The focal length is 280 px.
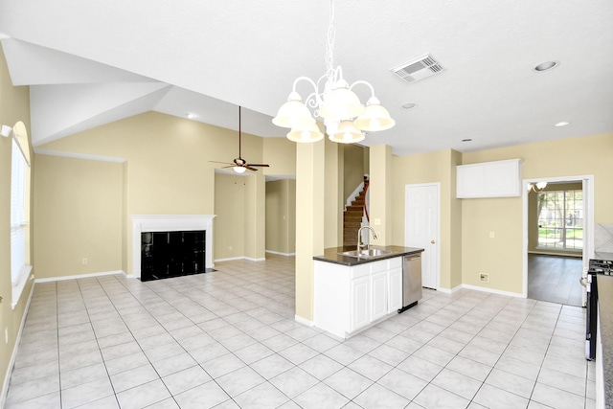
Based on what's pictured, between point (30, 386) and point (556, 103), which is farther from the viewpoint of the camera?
point (556, 103)

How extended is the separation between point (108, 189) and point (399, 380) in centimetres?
669

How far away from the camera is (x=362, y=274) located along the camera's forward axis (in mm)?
3305

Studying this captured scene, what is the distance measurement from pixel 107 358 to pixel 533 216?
41.0 ft

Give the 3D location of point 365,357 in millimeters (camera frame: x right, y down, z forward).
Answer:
(584, 1519, 2814)

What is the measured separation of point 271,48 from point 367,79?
37.2 inches

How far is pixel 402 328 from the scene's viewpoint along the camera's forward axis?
3.55 meters

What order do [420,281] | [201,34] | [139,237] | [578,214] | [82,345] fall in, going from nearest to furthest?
[201,34]
[82,345]
[420,281]
[139,237]
[578,214]

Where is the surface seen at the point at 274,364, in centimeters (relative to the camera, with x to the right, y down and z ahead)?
(-30, 151, 267)

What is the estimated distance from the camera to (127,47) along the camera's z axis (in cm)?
213

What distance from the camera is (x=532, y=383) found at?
2418mm

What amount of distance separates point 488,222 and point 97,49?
19.6ft

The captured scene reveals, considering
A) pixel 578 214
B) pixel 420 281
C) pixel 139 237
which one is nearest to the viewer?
pixel 420 281

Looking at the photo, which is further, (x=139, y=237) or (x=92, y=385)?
(x=139, y=237)

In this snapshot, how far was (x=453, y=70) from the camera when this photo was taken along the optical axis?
2453mm

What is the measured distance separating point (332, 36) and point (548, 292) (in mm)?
5922

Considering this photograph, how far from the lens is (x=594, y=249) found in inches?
164

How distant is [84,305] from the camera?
169 inches

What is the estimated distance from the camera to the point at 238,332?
11.1 ft

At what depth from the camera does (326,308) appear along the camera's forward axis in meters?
3.40

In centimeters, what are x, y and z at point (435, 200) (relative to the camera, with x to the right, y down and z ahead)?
(245, -7, 539)

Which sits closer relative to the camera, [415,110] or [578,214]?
[415,110]

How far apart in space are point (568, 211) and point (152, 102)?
41.5ft
